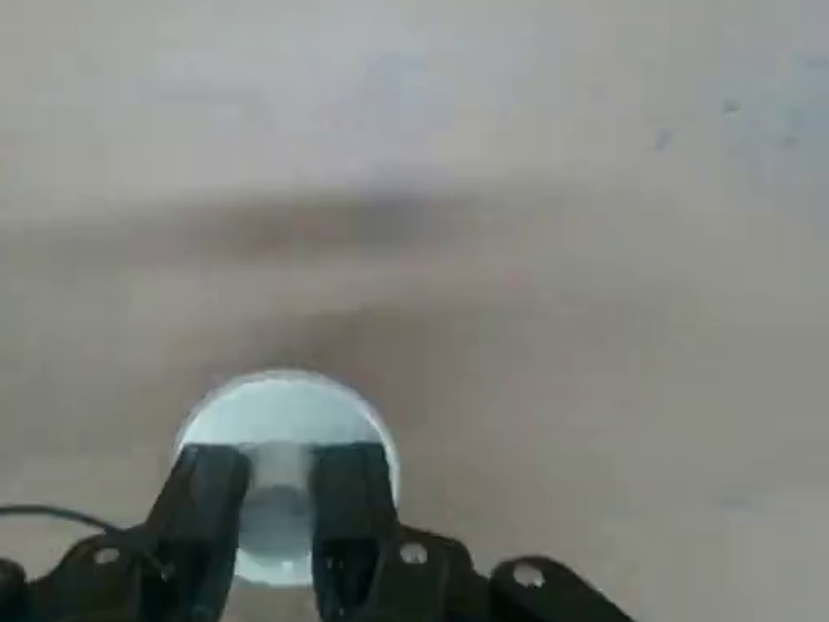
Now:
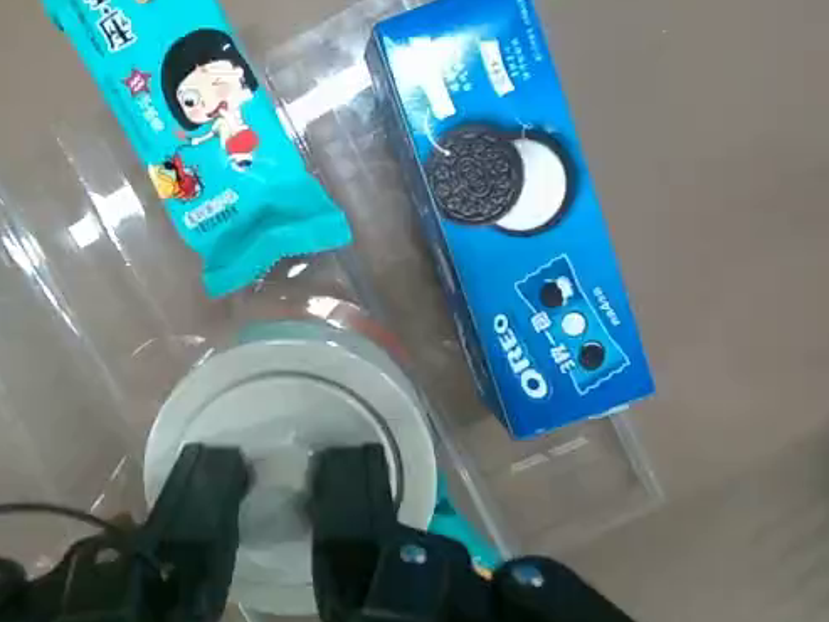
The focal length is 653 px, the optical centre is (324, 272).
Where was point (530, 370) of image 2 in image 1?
out of view
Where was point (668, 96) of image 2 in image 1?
[116, 367]
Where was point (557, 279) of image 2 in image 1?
out of view
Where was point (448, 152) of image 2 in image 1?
out of view
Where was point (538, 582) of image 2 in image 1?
on the gripper
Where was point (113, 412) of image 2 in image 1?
out of view
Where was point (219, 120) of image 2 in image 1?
out of view
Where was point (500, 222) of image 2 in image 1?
out of view
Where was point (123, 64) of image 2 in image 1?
out of view
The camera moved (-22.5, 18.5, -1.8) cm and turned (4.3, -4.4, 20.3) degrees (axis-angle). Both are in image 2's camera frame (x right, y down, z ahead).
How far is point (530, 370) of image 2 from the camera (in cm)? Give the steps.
Same point in image 1: out of view, so can't triangulate
Estimated depth ~ 26.0 cm
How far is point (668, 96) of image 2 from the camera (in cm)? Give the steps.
Same point in image 1: (116, 367)
Lens distortion: small
Corrected for the turn = (116, 367) rotated by (-4.3, 4.4, -20.3) degrees = (220, 472)
Disparity in x = 220 - 668 = -448 px
Pixels from centre = 220 - 324 = -104 px
Depth = (focal length * move right - pixels from centre * move ahead) / disparity = (653 * (-22.5) - (-104) * (-1.8)) / (-448) = (-14692.5 - 187.2) / (-448) = -14879.7 / (-448) = 33.2 cm
